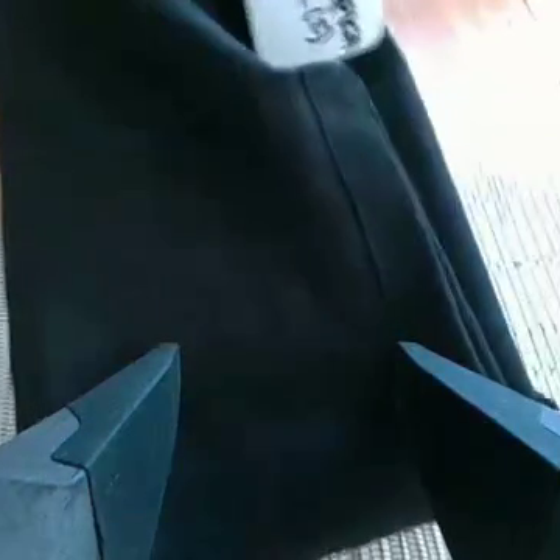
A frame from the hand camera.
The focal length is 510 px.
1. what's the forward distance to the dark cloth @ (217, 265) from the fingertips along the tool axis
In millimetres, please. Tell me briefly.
Roughly 28 mm.
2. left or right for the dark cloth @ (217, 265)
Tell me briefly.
My answer: left.
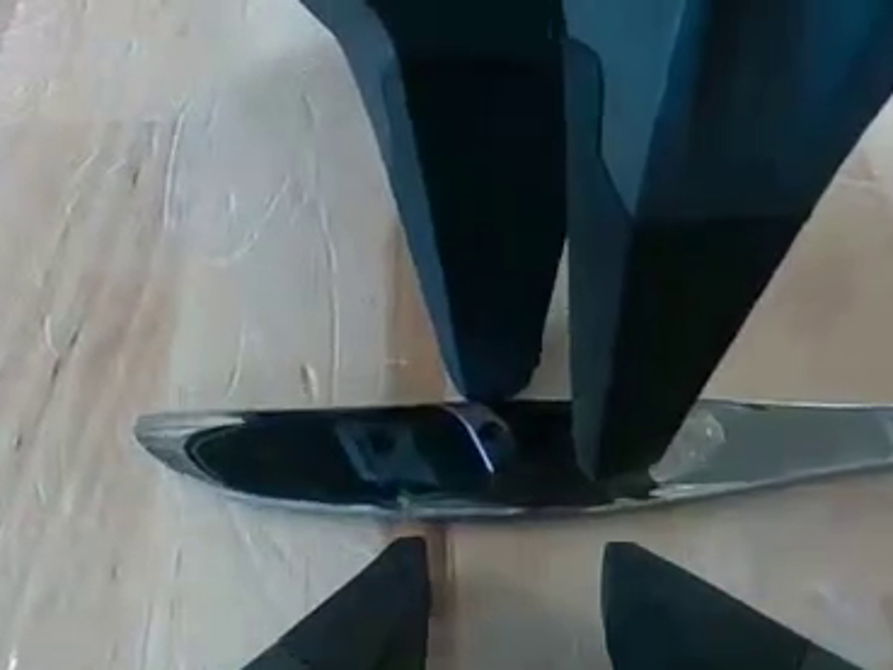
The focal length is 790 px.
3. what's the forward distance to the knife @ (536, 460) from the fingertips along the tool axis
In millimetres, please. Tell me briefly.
Roughly 13 mm.
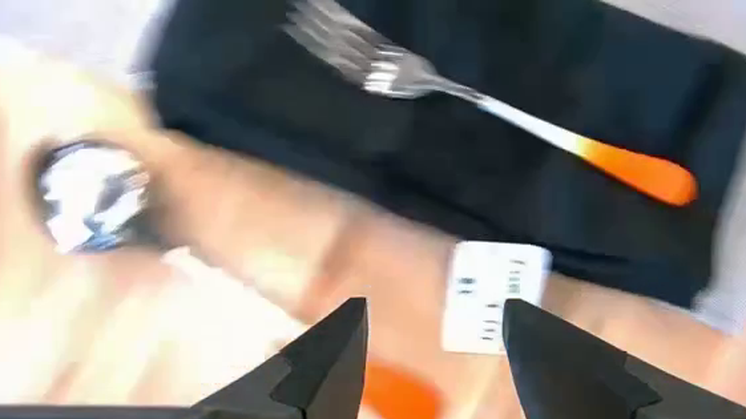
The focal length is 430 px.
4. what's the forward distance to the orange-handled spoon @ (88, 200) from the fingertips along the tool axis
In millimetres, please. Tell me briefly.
Roughly 78 mm.
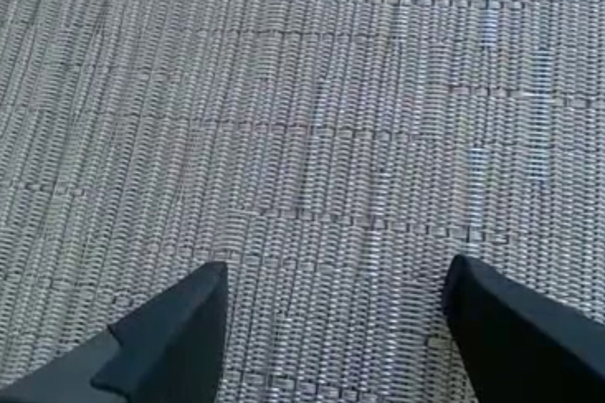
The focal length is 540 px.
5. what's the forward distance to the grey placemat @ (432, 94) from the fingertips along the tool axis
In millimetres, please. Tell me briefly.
Roughly 29 mm.
